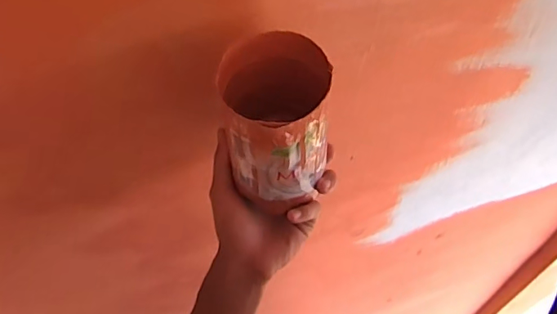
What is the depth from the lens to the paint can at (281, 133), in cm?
38.3
